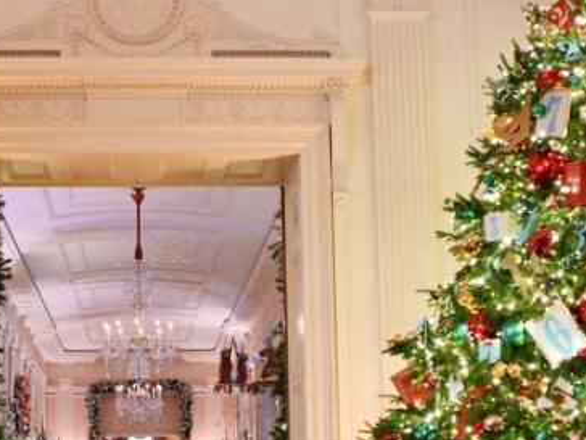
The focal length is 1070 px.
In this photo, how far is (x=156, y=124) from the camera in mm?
6726

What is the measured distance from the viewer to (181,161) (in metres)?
6.93

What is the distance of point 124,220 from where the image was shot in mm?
13702

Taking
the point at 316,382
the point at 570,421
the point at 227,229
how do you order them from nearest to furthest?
1. the point at 570,421
2. the point at 316,382
3. the point at 227,229

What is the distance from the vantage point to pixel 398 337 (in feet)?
19.8

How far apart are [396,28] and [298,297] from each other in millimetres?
1809

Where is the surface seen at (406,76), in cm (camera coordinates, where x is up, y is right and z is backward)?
(88, 69, -695)

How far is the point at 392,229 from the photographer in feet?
22.0

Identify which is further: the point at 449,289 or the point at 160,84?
the point at 160,84

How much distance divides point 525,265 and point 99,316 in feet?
54.0

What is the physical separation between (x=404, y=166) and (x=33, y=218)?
7593 mm

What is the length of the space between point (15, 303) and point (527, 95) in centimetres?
1436

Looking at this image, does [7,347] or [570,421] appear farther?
[7,347]

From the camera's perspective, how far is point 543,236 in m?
4.82

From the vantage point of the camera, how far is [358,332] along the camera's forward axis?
21.6 feet

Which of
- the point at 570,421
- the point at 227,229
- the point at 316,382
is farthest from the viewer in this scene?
the point at 227,229

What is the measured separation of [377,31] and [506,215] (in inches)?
92.7

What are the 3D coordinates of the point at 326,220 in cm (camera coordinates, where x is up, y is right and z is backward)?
(-1, 20, -677)

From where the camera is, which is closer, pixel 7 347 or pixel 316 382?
pixel 316 382

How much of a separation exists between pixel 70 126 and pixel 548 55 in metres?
2.95

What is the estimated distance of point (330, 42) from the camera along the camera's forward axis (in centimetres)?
696

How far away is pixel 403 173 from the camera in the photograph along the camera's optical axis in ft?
22.3

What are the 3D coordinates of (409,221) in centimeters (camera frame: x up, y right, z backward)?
(-2, 70, -671)
